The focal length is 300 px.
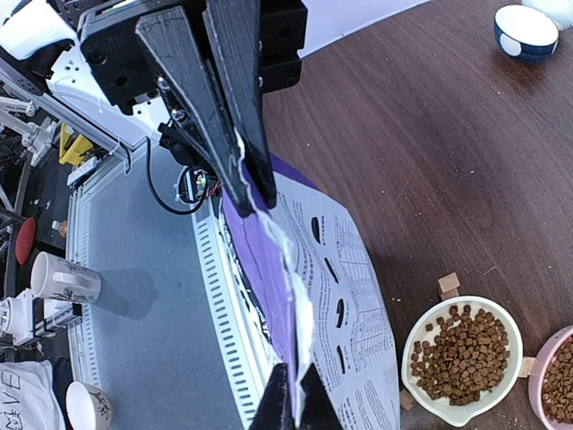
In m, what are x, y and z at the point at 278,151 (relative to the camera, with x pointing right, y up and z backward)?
(-0.020, 0.098, -0.481)

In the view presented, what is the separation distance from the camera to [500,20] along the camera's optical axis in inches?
13.14

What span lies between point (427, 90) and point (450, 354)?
37.4 centimetres

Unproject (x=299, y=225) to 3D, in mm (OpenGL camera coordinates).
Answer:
(5, -7, -182)

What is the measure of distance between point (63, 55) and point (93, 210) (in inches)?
17.84

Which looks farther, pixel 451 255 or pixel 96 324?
pixel 96 324

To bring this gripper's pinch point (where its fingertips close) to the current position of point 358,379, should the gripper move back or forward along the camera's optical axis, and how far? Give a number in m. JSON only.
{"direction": "forward", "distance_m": 0.078}

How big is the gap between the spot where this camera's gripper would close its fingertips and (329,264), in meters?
0.105

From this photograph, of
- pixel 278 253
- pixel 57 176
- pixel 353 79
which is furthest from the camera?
pixel 57 176

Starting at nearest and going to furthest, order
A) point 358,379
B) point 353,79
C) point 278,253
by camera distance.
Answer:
point 278,253 → point 358,379 → point 353,79

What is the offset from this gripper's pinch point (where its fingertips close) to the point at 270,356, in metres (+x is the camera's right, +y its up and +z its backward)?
(-0.028, -0.134, -0.276)

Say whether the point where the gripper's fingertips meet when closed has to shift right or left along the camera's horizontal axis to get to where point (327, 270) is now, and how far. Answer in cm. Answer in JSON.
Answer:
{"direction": "right", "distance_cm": 2.0}

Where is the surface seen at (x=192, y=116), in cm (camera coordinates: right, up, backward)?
(-3.2, 3.1, -9.2)

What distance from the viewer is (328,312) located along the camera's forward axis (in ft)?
0.539

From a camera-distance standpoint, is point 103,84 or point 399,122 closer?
point 103,84

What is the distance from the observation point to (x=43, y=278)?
17.59 inches

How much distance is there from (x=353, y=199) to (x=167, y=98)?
1.049 ft

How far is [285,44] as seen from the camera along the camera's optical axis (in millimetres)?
135

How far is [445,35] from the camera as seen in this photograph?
17.16 inches

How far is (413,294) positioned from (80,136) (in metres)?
0.875

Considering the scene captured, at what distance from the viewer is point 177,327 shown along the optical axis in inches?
17.31

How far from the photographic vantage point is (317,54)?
1.750 feet

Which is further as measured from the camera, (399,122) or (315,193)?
(399,122)

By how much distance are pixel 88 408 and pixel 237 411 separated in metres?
0.300

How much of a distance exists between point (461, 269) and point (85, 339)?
71.8 cm

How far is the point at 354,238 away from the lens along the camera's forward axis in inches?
9.75

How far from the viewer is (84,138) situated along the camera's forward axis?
700mm
